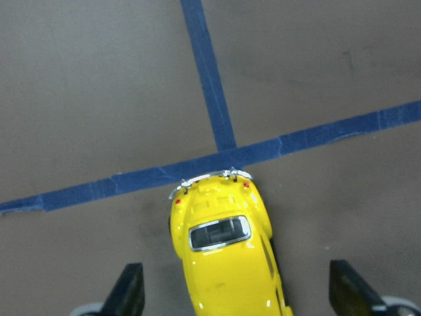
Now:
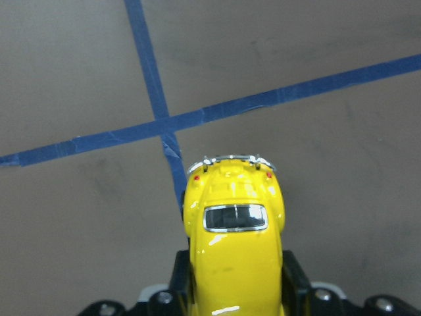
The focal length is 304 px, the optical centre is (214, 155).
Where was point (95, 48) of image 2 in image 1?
[144, 62]
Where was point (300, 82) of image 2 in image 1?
[408, 102]
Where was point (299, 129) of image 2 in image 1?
[406, 163]
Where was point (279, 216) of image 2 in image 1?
moved
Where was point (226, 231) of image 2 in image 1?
moved
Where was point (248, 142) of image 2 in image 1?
[339, 180]
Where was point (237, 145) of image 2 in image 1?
[326, 185]
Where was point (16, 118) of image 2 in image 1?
[42, 150]
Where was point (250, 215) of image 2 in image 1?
moved
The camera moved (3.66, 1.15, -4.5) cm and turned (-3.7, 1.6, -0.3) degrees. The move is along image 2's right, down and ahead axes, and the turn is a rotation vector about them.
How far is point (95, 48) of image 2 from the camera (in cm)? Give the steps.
Same point in image 1: (144, 62)
Lens distortion: small
Without the rotation = (144, 62) rotated by (3.7, -1.6, 0.3) degrees = (134, 39)
Shift in x = 134 - 95 = 39 px
Pixels from centre = 134 - 214 = -80 px
Depth = (focal length · move right - pixels from centre · move ahead) / shift = (304 · 3.66 - (-80) · (-4.5)) / 39 = (1112.64 - 360) / 39 = 752.64 / 39 = 19.3 cm
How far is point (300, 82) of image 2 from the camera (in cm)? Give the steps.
Same point in image 1: (408, 102)
Lens distortion: small
Without the rotation = (408, 102) rotated by (3.7, -1.6, 0.3) degrees = (399, 84)
Shift in x = 399 - 300 = 99 px
Pixels from centre = 399 - 214 = 185 px
Depth = (focal length · move right - pixels from centre · move ahead) / shift = (304 · 3.66 - 185 · (-4.5)) / 99 = (1112.64 - (-832.5)) / 99 = 1945.14 / 99 = 19.6 cm
